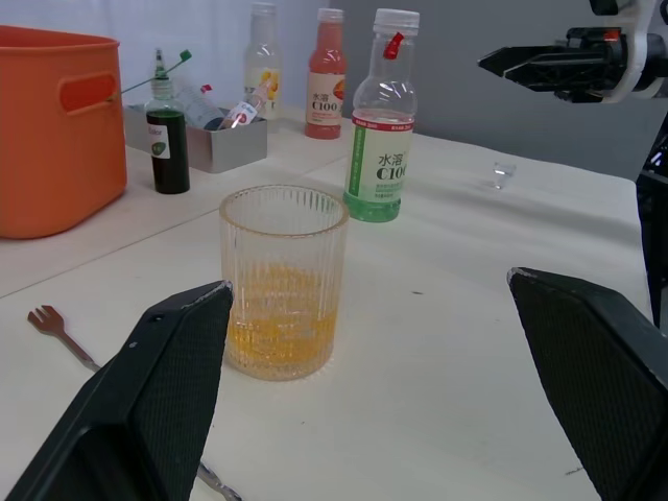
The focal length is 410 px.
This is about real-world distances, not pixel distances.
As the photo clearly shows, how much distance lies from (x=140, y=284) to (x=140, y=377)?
0.269 meters

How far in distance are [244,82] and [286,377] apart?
0.569m

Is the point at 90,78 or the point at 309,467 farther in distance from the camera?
the point at 90,78

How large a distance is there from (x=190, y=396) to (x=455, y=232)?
0.390 metres

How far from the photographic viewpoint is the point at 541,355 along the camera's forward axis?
8.8cm

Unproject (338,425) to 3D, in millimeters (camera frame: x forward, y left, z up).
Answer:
(209, -2, -90)

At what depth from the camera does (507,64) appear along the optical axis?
38.1 centimetres

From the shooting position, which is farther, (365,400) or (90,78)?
(90,78)

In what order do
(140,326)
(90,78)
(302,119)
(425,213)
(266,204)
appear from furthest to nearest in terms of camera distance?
(302,119)
(425,213)
(90,78)
(266,204)
(140,326)

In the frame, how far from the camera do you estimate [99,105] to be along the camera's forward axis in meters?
0.361

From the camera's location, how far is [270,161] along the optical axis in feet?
1.902

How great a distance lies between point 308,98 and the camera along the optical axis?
0.689m

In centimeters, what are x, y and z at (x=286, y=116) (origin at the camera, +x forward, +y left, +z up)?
(82.3, 9.5, 26.6)

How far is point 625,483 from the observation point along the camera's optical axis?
0.208 feet

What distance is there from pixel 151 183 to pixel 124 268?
182 mm

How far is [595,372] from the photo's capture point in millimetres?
70

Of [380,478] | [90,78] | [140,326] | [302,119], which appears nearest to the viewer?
[140,326]

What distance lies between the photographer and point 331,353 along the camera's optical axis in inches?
9.94

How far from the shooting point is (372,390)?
0.231 metres

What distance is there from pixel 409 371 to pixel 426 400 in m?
0.023

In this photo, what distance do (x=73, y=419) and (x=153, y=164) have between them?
0.425 metres

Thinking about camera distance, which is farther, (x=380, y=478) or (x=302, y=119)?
(x=302, y=119)

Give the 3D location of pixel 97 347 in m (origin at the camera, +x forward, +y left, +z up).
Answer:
(0.245, 0.142, -0.059)
